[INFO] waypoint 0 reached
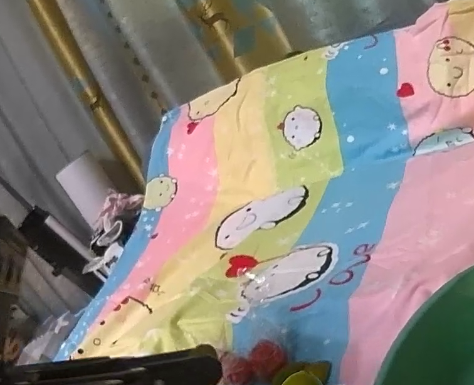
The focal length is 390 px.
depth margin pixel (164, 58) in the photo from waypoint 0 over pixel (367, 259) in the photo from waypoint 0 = 79 cm
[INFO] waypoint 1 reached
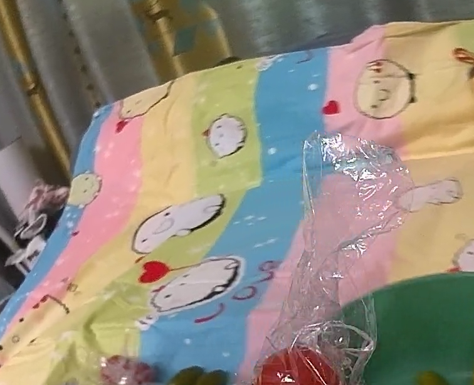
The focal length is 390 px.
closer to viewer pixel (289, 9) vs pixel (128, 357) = Pixel (128, 357)
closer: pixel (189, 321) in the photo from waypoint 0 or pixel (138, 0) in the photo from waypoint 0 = Pixel (189, 321) in the photo from waypoint 0
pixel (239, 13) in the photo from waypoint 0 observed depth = 97 cm
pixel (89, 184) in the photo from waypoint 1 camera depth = 74 cm
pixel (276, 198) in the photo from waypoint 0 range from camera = 59 cm
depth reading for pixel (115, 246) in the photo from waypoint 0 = 85 cm
